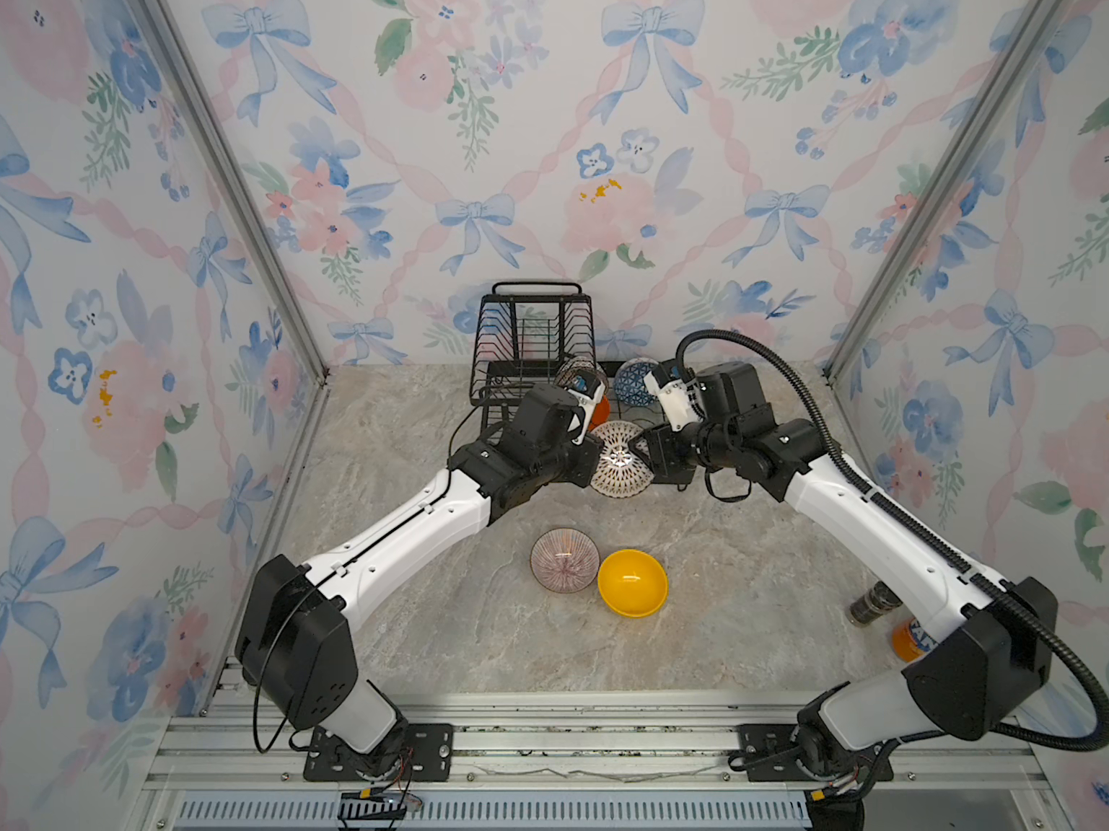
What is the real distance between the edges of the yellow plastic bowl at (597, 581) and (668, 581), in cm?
11.4
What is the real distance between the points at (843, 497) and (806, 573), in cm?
48.6
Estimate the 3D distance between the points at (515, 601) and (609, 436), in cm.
32.1
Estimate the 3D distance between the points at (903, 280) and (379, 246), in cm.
101.1
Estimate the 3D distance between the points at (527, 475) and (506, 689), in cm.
41.1
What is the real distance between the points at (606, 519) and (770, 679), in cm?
36.0
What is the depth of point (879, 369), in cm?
113.1
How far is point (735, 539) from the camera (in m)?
0.97
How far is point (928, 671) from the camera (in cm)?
45.4
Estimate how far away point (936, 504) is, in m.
0.94
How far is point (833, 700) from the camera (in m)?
0.64
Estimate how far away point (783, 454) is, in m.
0.55
